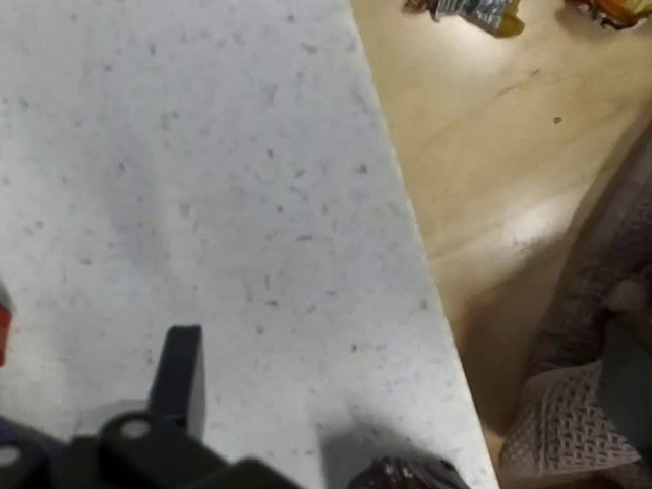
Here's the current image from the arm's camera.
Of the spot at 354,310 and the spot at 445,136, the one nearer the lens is the spot at 354,310.
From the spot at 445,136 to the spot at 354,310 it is 16.1 centimeters.
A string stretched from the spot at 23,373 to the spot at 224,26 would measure 10.8 centimeters.
